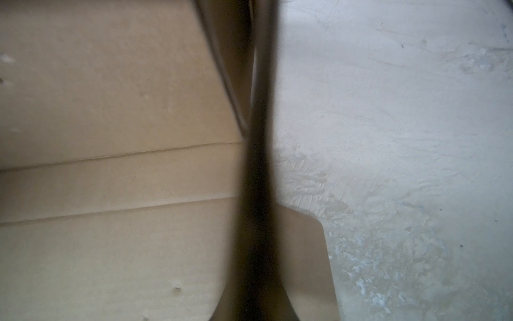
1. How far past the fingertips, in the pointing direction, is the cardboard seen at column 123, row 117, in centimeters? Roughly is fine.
Something like 7 centimeters.
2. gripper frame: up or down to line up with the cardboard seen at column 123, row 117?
It's up in the gripper's frame.
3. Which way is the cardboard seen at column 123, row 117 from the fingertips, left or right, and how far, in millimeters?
92 millimeters to the left or so.
